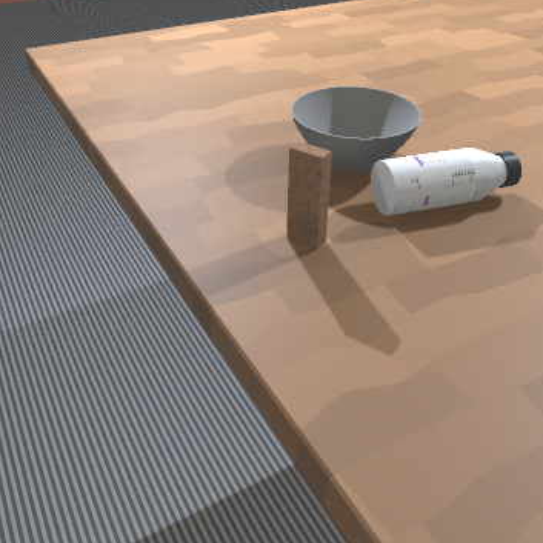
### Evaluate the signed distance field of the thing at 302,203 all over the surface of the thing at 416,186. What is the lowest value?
0.059 m

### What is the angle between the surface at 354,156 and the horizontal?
57°

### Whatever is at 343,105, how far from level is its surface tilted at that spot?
61°

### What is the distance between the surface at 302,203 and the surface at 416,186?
0.097 m

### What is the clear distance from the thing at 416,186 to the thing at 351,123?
0.018 m

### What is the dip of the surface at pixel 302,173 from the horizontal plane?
90°

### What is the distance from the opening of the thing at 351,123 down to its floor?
0.046 m

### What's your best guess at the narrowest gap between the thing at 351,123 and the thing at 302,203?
0.075 m

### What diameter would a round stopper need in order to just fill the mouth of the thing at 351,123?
0.115 m

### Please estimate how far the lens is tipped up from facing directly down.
52°

